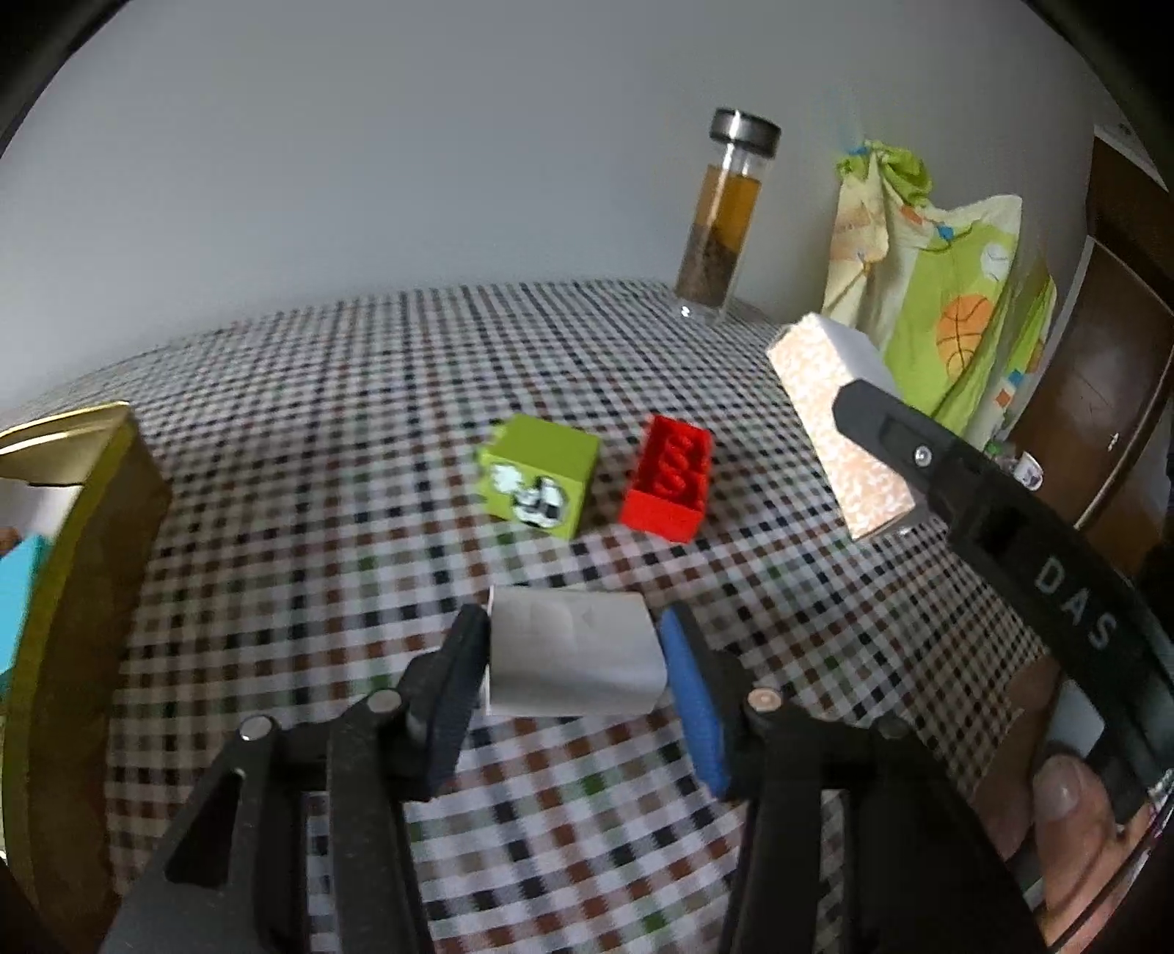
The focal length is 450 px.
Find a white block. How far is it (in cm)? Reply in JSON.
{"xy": [573, 672], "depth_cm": 10.7}
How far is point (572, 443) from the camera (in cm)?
17.6
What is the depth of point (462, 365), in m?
0.268
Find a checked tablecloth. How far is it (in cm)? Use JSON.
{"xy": [331, 412], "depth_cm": 21.6}
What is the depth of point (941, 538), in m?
0.230
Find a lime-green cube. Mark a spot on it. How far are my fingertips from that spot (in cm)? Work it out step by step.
Where the fingertips would meet: pixel (574, 618), depth ≈ 13.1 cm
Lime-green cube: pixel (540, 478), depth ≈ 16.4 cm
Ahead = object depth − fingertip depth = 16.4 − 13.1 = 3.3 cm
Right of the fingertips ≈ -1.2 cm
Down from the fingertips ≈ -4.3 cm
Total distance = √(ahead² + right² + down²) = √(3.3² + (-1.2)² + (-4.3)²) = 5.6 cm
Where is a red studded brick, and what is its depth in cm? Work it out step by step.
Location: (670, 478)
Edge pixels: (635, 468), (707, 491)
Apparent span = √((707 − 635)² + (491 − 468)²) = 76 px
Physical span ≈ 3.2 cm
Distance = focal length × physical span ÷ apparent span = 450 × 3.2 ÷ 76 = 18.9 cm
